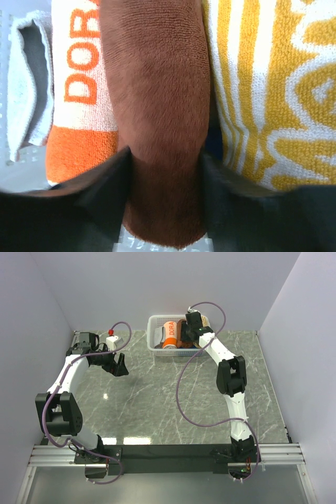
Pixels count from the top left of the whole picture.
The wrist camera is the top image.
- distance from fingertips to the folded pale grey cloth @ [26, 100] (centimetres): 14
